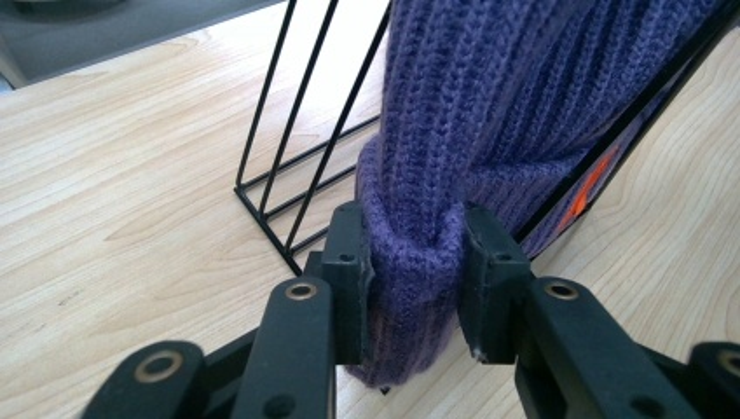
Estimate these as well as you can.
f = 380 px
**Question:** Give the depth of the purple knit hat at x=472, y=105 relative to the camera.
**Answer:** As far as I can tell, the purple knit hat at x=472, y=105 is 2.8 in from the camera.

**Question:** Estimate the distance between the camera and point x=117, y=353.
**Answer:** As far as I can tell, point x=117, y=353 is 7.7 in from the camera.

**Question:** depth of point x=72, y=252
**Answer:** The distance between the camera and point x=72, y=252 comes out to 8.9 in.

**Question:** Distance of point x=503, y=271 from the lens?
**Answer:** The distance between the lens and point x=503, y=271 is 2.7 in.

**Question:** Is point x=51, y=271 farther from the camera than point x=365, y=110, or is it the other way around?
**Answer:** Between point x=51, y=271 and point x=365, y=110, the more distant from the lens is point x=365, y=110.

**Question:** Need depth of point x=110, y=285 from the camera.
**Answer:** The distance between the lens and point x=110, y=285 is 8.5 in.

